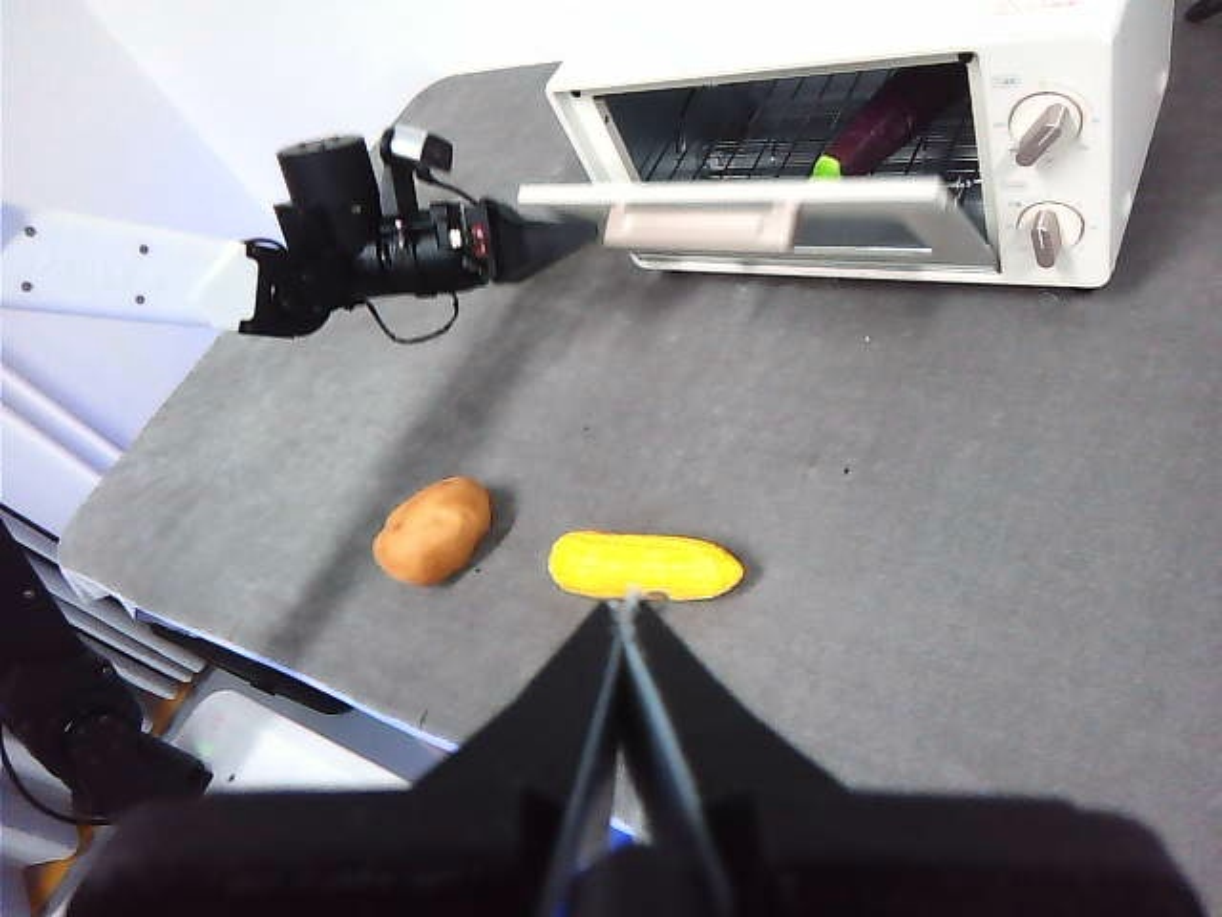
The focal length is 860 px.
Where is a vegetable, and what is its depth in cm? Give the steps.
Location: (600, 564)
Opposite edges: (548, 563), (741, 567)
Size in pixels = sqrt((741 - 548)**2 + (567 - 563)**2) = 193 px
Physical size ~ 13.1 cm
Depth = focal length * physical size / size in pixels = 860 * 13.1 / 193 = 58.4 cm
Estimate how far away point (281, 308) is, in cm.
57.4
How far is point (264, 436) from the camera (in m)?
0.85
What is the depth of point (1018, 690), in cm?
45.3
